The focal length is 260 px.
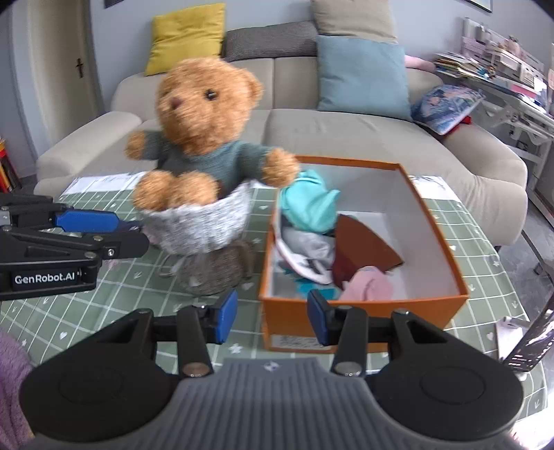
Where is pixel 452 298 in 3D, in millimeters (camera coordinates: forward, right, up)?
(201, 172, -63)

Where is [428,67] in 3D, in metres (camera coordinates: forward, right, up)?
(1.044, 0.872, 0.932)

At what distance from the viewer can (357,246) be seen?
0.392 meters

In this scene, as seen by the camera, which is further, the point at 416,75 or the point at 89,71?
the point at 89,71

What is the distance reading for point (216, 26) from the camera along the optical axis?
3.387 feet

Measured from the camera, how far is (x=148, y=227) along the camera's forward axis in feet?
0.858

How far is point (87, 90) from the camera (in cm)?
204.4

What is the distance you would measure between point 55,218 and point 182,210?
0.119 meters

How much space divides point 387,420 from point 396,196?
0.443 m

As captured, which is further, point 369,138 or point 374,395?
point 369,138

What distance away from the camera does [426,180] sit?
0.596m

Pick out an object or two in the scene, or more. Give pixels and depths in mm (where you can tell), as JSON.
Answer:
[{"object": "grey knit pouch", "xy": [197, 225], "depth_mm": 254}, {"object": "orange box", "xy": [364, 305]}]

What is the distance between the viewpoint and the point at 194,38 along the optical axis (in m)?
1.025

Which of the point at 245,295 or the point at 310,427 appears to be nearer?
the point at 310,427

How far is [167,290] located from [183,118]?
9.95 inches

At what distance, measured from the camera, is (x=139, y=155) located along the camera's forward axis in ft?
0.884

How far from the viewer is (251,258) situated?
0.372 metres

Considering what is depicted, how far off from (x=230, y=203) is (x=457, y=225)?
0.473 m
